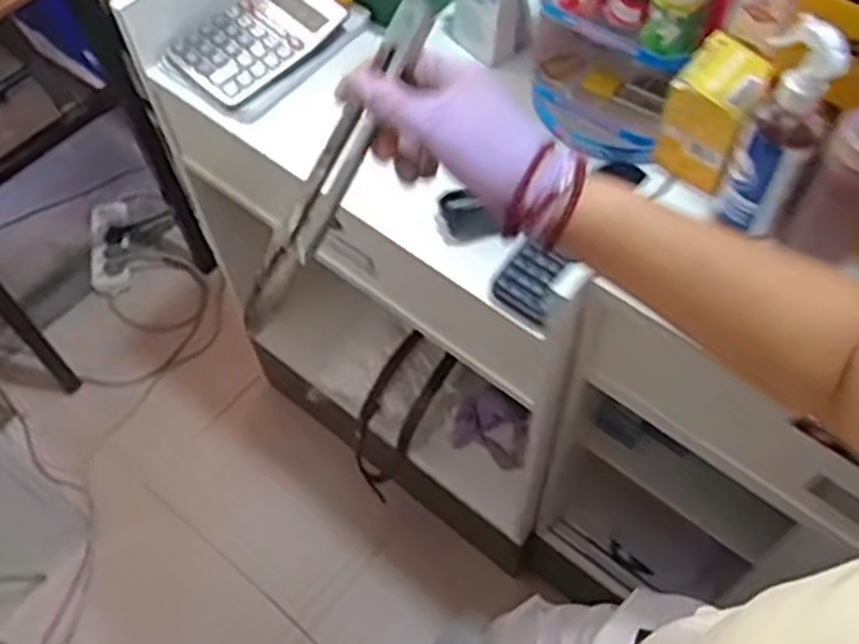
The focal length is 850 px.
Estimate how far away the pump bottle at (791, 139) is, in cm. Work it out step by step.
Edge pixels: (822, 20), (742, 232)
Actual size ≈ 17.9 cm
Size in the image = √((822 − 742)² + (232 − 20)²) = 227 px
Depth = focal length × actual size ÷ size in the image = 850 × 17.9 ÷ 227 = 67.0 cm
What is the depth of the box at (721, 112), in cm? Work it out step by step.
Edge pixels: (744, 43), (674, 177)
Actual size ≈ 13.4 cm
Size in the image = √((744 − 674)² + (177 − 43)²) = 151 px
Depth = focal length × actual size ÷ size in the image = 850 × 13.4 ÷ 151 = 75.4 cm
